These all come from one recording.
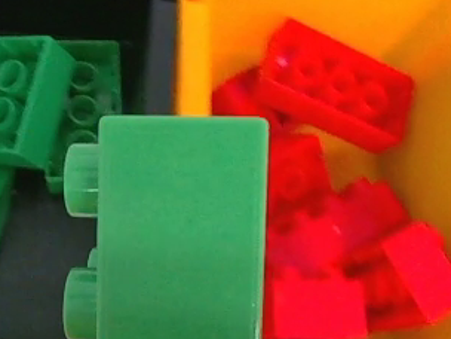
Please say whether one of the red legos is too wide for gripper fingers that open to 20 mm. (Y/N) Y
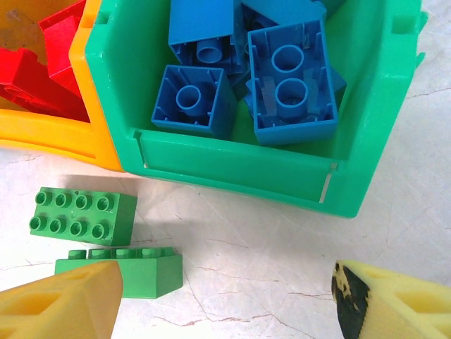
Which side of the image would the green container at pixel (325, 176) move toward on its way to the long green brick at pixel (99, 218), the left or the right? Left
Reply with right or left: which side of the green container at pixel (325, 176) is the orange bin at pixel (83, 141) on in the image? Left
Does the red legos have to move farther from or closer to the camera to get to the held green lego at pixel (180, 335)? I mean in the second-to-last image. Closer
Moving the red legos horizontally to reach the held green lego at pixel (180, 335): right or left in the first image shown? Left
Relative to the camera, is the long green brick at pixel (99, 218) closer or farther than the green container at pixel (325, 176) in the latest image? Farther
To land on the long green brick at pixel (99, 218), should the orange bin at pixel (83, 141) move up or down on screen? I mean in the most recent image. Down
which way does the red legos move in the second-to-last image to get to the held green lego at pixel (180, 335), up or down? Down
